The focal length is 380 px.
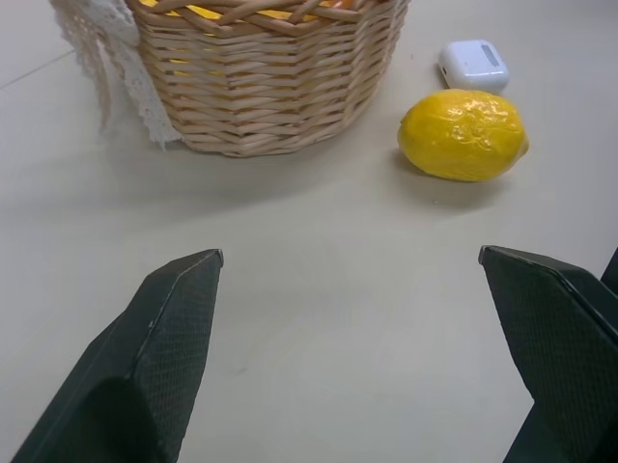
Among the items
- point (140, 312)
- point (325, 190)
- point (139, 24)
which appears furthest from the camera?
point (325, 190)

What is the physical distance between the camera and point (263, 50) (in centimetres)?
18.4

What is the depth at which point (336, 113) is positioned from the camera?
0.239m

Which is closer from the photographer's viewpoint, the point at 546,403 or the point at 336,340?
the point at 546,403

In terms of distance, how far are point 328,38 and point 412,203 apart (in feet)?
0.366

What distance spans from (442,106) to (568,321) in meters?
0.180

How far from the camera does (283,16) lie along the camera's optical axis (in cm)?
17.6

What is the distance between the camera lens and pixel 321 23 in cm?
17.9

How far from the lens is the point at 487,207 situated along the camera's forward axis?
24.3 cm

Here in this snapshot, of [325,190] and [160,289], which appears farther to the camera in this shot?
[325,190]

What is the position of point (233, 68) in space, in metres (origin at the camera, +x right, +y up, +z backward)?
(-0.037, 0.084, -0.193)

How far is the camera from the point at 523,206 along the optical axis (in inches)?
9.60

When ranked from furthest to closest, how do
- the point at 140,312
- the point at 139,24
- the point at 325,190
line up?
the point at 325,190 → the point at 139,24 → the point at 140,312

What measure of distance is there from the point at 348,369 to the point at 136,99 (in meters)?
0.193

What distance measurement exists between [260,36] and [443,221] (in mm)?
150

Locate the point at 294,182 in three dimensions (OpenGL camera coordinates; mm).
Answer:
(-8, 33, -250)

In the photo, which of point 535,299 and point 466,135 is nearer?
point 535,299

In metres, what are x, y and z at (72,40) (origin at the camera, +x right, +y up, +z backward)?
(-0.121, 0.101, -0.196)

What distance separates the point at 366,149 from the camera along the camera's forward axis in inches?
10.37

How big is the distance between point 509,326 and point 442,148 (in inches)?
5.99

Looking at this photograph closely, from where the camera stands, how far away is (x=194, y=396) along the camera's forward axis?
0.076 meters

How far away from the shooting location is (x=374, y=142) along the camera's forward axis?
0.267 m

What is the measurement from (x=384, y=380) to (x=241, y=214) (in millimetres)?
126
